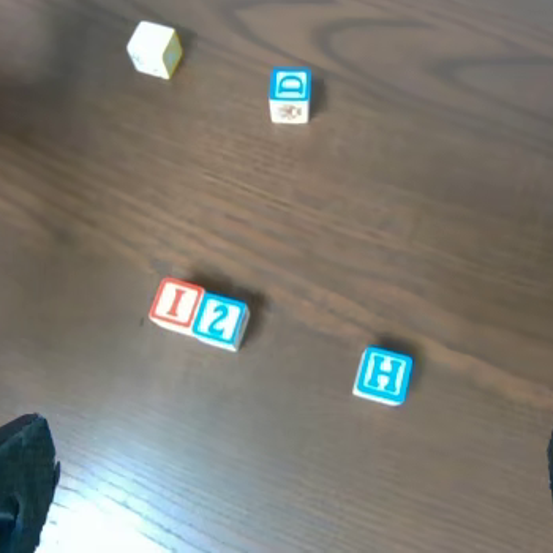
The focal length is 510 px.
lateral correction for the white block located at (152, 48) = left
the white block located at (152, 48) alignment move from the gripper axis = left: 11.4 cm / up: 6.1 cm
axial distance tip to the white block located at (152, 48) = 36.6 cm
